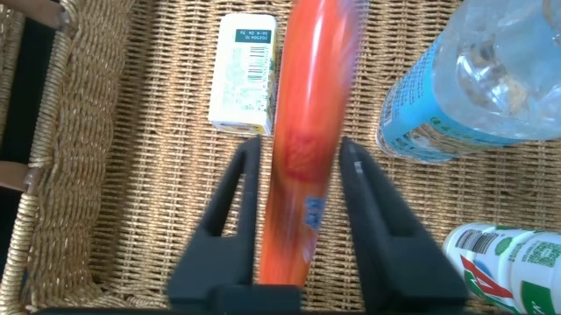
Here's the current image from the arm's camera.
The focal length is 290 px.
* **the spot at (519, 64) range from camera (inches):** 3.9
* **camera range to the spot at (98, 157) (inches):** 8.9
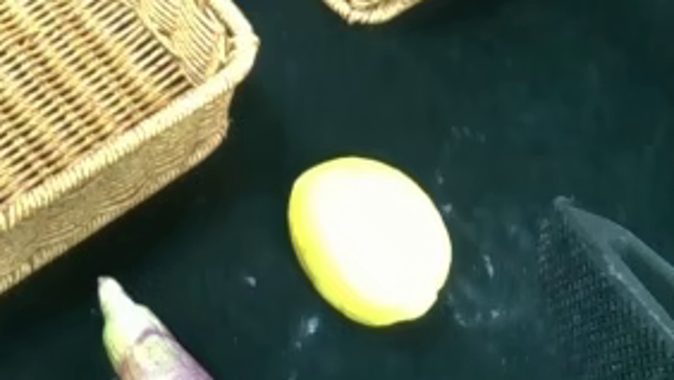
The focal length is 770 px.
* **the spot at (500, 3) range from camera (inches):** 19.6
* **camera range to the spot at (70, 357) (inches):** 12.8
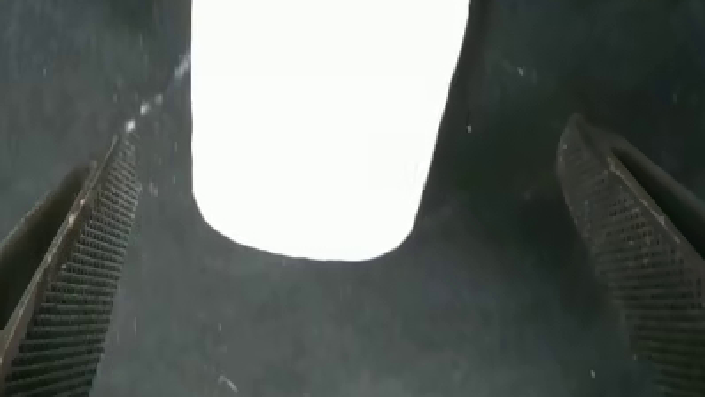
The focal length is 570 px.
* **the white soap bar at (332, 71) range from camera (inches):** 4.9
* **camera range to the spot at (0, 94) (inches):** 5.9
